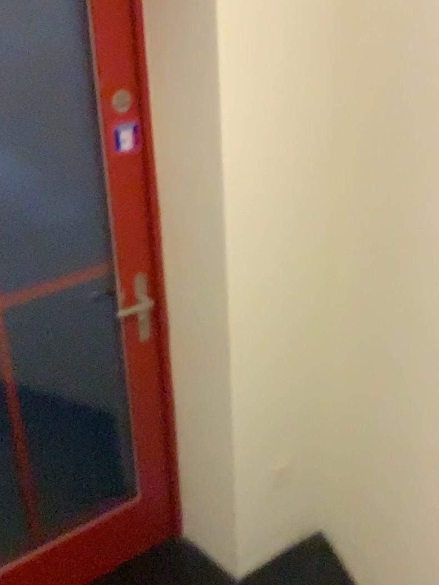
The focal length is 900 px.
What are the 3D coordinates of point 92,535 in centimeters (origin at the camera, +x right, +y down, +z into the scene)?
(-43, 82, 305)

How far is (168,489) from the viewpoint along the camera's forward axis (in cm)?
316

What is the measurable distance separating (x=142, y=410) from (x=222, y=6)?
1377 millimetres

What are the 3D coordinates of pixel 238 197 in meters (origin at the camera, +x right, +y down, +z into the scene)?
(0.05, -0.26, 2.44)

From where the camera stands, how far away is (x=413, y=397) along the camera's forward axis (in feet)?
7.54

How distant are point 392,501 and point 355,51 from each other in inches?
49.6

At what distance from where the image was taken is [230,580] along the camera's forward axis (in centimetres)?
304

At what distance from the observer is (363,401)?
2713 millimetres

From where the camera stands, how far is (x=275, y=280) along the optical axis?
2683 millimetres

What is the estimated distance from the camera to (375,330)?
251cm

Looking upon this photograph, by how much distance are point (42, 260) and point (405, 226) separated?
6.35ft

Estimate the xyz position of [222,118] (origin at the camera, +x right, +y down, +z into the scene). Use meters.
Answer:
(0.01, -0.44, 2.31)

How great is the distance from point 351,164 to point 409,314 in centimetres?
50

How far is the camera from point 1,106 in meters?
3.47

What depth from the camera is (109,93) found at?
2.47 metres

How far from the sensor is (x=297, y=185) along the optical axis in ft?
8.36
